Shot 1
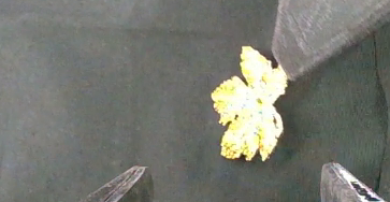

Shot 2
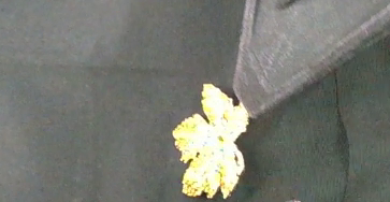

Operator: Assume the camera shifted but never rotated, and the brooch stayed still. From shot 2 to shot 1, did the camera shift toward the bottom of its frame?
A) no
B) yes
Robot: B
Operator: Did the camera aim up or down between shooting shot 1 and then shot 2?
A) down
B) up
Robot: B
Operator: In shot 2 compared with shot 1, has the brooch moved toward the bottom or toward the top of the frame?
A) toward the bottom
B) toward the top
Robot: A
